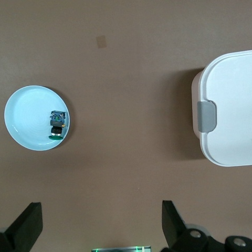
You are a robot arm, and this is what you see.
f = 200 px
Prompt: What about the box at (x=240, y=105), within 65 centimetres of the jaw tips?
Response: Yes

